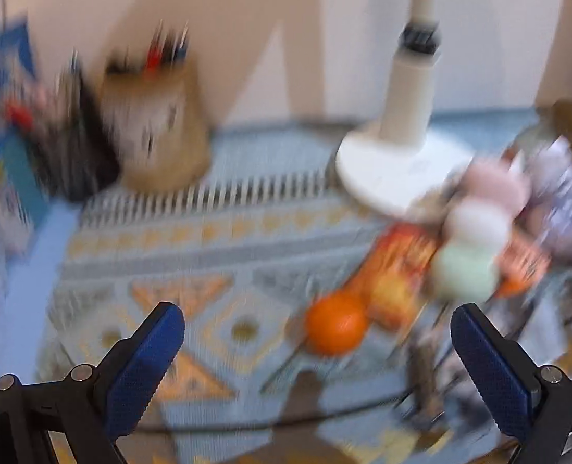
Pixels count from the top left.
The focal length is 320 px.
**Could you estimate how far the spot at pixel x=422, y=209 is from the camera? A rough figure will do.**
About 25 cm.

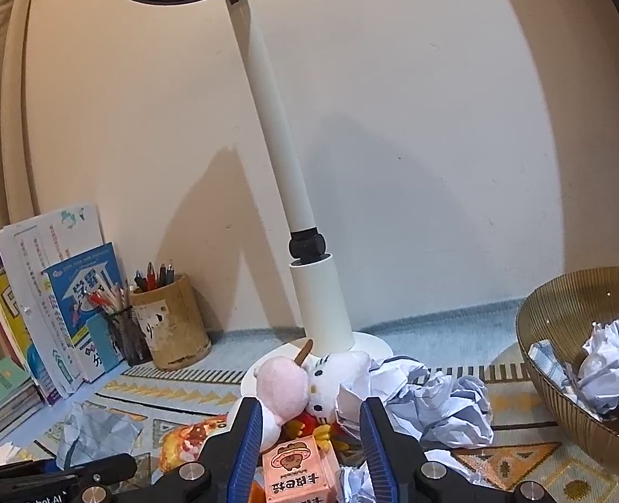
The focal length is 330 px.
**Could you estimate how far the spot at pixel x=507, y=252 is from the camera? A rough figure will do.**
About 31 cm.

